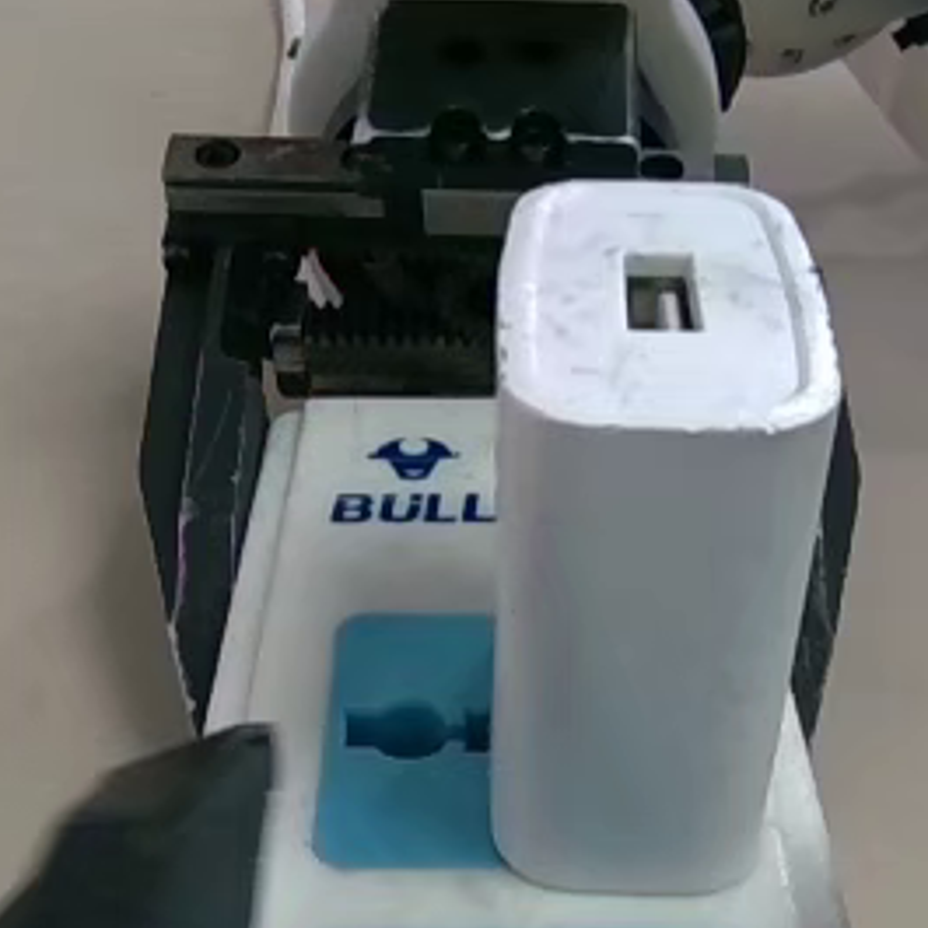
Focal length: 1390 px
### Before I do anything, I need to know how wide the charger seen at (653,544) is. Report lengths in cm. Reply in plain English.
2.4 centimetres wide.

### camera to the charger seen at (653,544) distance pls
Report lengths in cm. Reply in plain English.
The depth is 10.0 centimetres.

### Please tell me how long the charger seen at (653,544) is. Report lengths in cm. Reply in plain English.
It's 6.5 centimetres long.

